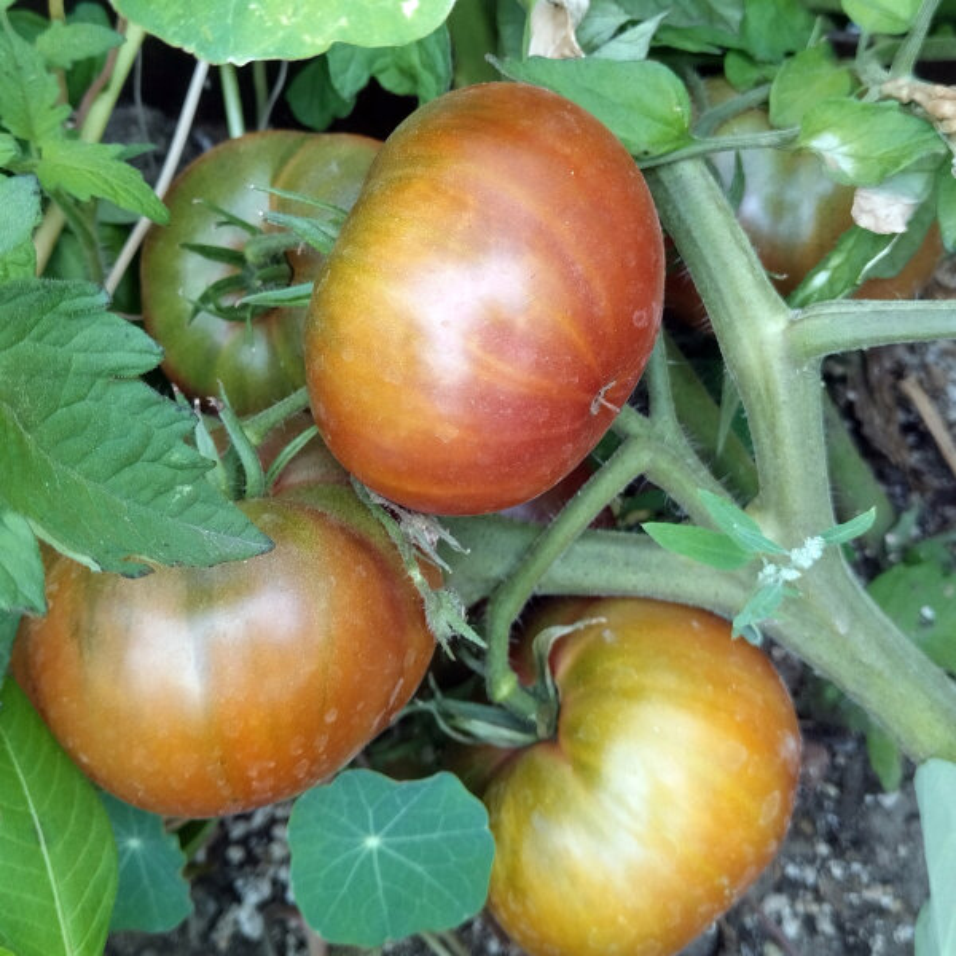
Q1. which of pixel (201, 510) and pixel (193, 206) does the camera see from farther away
A1. Pixel (193, 206).

Q2. which of pixel (575, 818) and the tomato at (485, 303) does the camera see from farther away
A2. Pixel (575, 818).

Q3. How far back from the lens is pixel (313, 560)?
A3. Its depth is about 0.354 metres.

Q4. If you measured straight from pixel (575, 818) to the tomato at (485, 303) with a ruler, what would you get?
A4. It comes to 0.127 metres.

